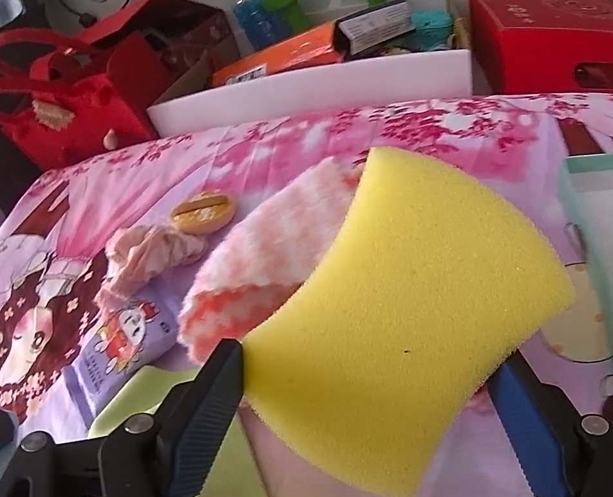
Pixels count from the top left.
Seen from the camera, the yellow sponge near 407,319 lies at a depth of 4 inches.
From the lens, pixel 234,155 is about 15 inches away.
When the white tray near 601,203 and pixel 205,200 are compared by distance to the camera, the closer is the white tray near 601,203.
